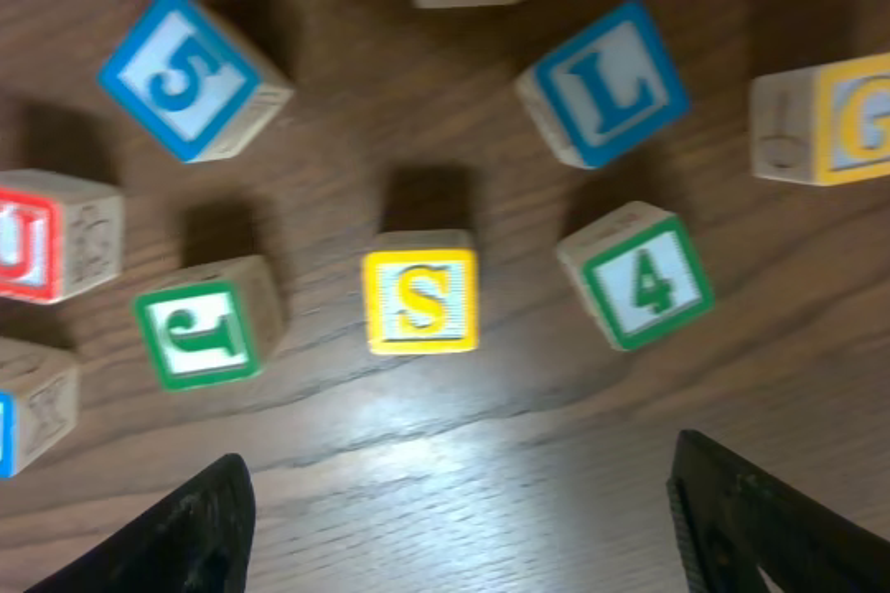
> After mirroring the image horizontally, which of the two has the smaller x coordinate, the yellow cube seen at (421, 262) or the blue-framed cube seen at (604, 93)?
The blue-framed cube
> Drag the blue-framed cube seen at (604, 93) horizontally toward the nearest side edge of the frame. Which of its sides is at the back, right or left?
Left
